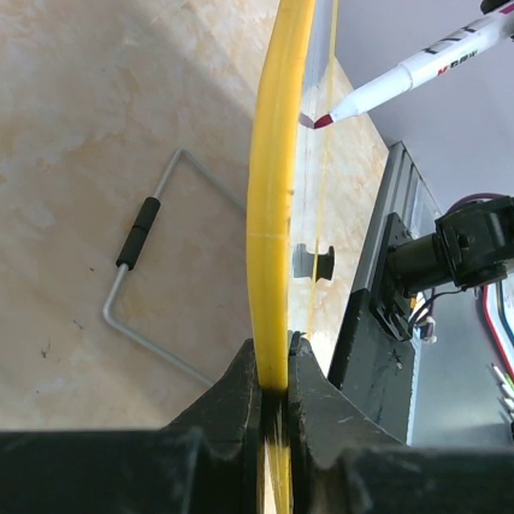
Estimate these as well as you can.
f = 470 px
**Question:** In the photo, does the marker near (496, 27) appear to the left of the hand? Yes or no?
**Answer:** no

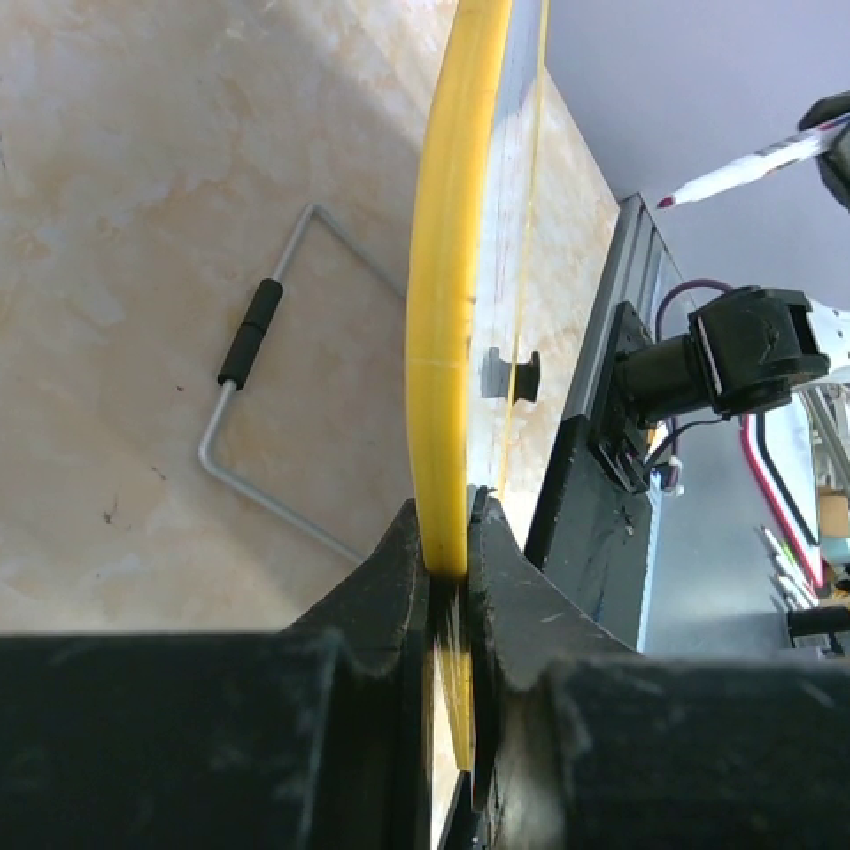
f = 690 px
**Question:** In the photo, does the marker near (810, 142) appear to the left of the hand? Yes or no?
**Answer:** no

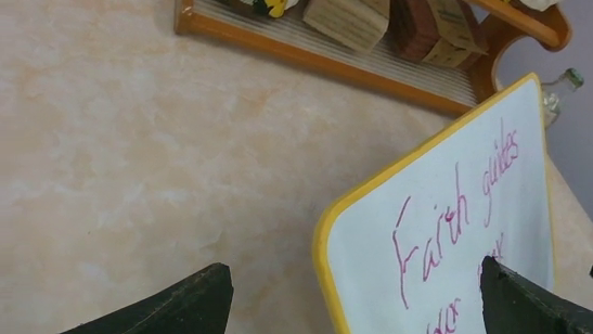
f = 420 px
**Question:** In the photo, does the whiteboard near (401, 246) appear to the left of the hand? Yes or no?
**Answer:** no

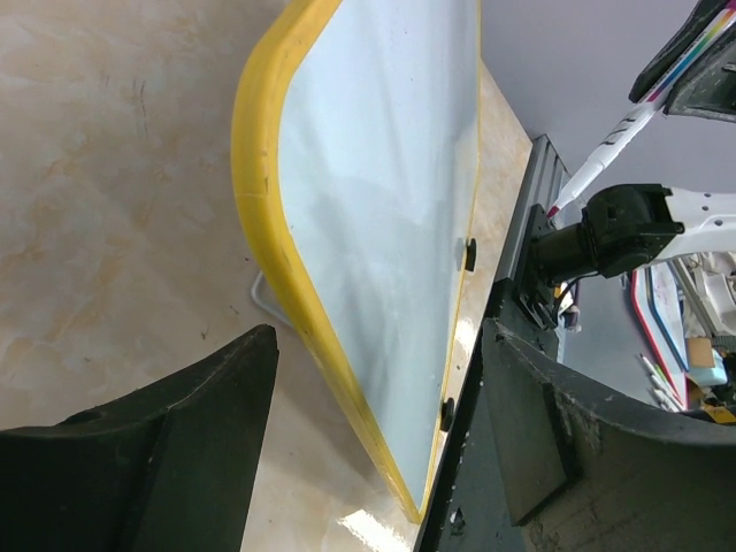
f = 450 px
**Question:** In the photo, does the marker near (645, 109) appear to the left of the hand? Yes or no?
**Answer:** no

